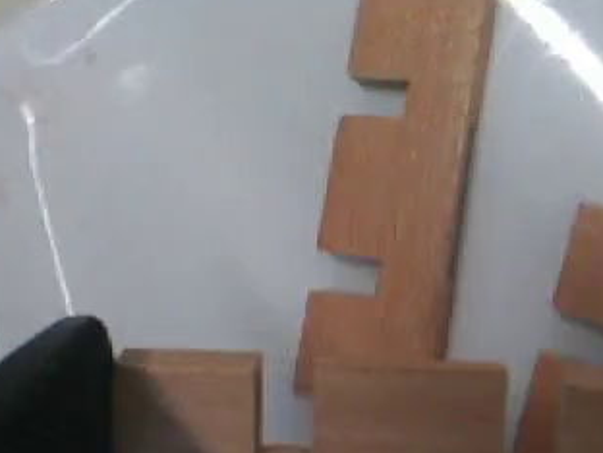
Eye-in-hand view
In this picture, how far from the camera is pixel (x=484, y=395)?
about 120 mm
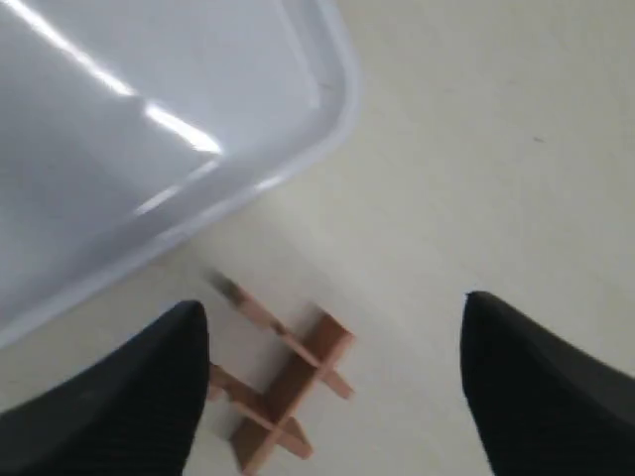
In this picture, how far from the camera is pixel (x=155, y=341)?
about 94 mm
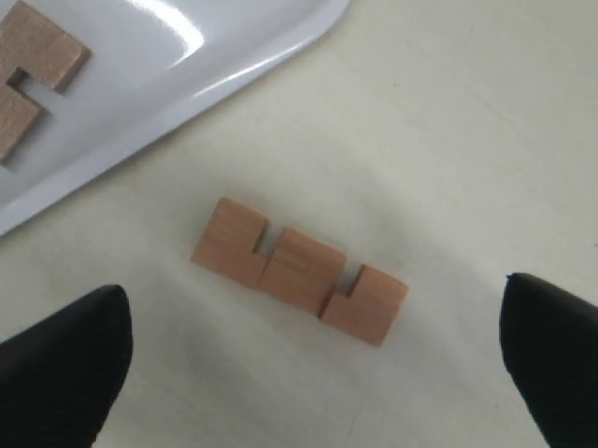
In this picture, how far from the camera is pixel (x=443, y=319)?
about 171 mm
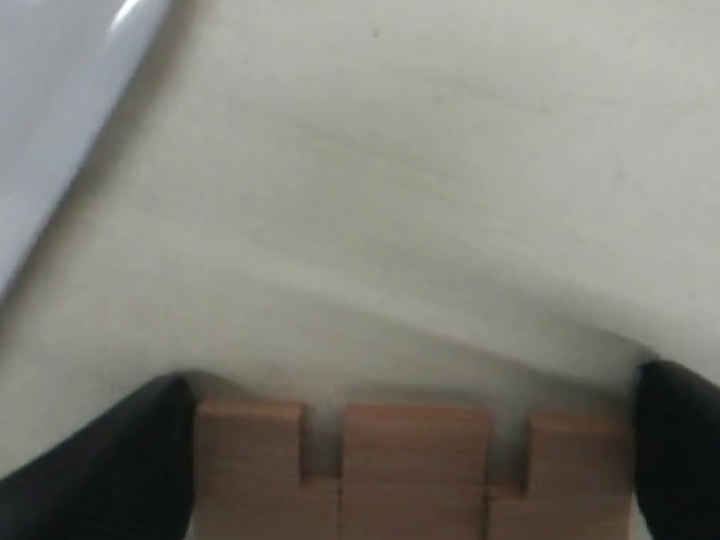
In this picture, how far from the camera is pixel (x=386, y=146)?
about 113 mm
